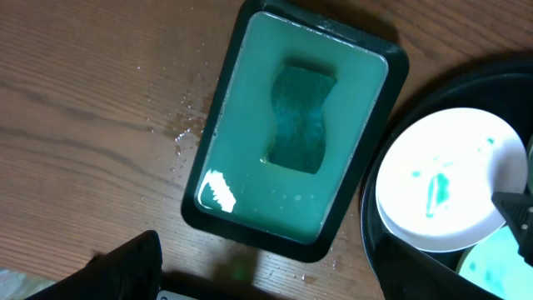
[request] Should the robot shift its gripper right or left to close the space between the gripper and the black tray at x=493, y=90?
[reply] right
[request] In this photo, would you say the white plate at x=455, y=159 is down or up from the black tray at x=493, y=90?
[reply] down
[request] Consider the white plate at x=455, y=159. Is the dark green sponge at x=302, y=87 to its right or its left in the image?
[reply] left
